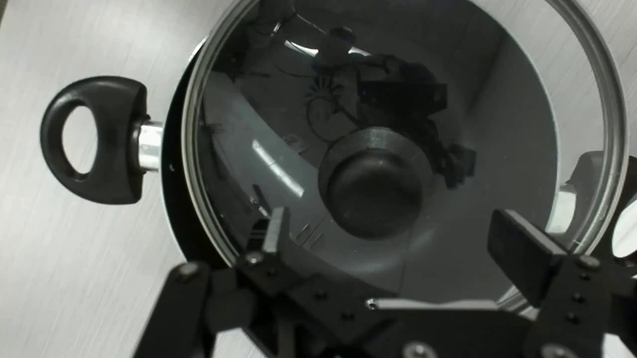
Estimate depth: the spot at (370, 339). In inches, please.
3.0 in.
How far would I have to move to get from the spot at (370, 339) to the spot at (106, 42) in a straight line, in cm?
35.5 cm.
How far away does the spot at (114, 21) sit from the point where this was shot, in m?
0.320 m.
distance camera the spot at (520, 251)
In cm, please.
13.8 cm.
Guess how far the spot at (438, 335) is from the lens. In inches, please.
3.4 in.
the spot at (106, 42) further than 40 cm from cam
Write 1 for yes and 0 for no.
0
